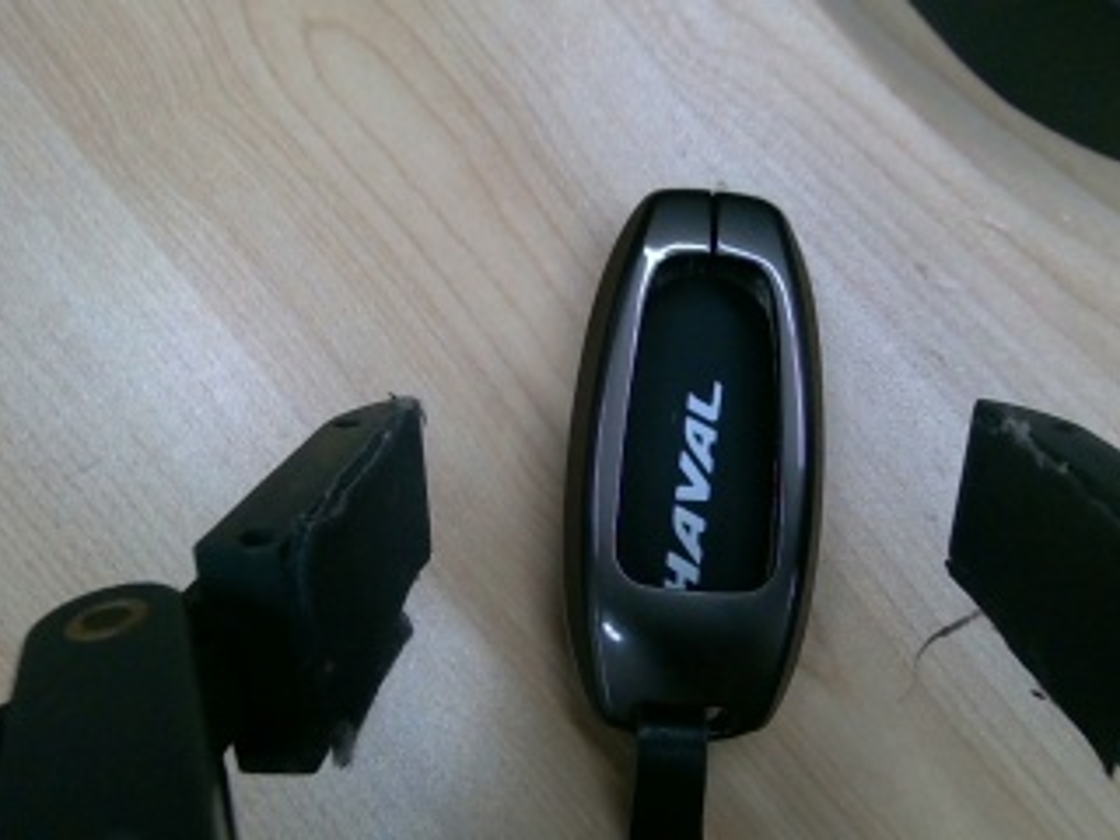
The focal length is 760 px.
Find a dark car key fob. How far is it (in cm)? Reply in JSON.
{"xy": [694, 449], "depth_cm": 12.4}
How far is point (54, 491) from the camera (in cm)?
12.9
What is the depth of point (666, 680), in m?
0.115
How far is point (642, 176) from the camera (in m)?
0.141
